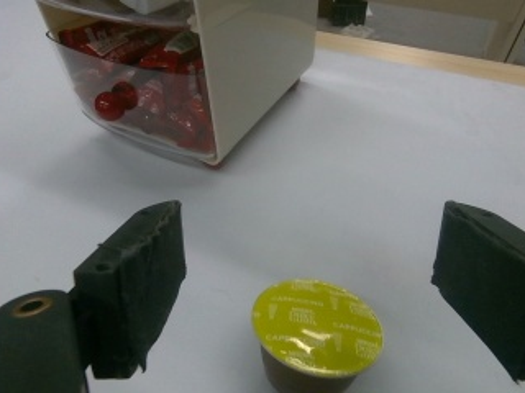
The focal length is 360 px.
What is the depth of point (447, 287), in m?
0.090
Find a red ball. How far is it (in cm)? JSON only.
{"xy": [109, 105], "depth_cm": 20.9}
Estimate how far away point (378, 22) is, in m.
2.235
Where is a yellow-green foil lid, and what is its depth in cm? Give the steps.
Location: (317, 326)
Endpoints: (255, 307), (381, 349)
Apparent span = sqrt((381 - 255)^2 + (349 - 307)^2) = 133 px
True span: about 5.1 cm
Distance from the camera = focal length * true span / apparent span = 360 * 5.1 / 133 = 13.8 cm
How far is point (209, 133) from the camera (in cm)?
21.8
